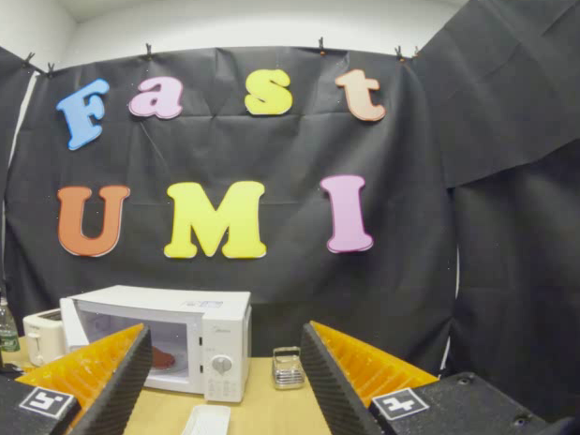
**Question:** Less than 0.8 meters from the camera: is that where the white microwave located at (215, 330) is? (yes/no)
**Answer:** yes

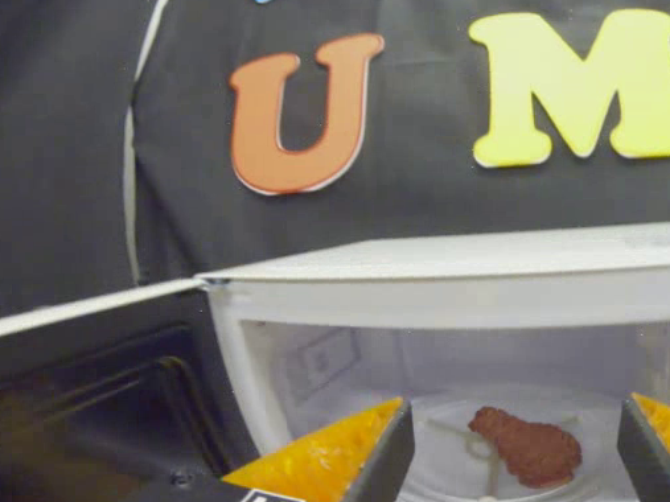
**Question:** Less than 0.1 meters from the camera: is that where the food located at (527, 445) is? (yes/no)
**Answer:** no

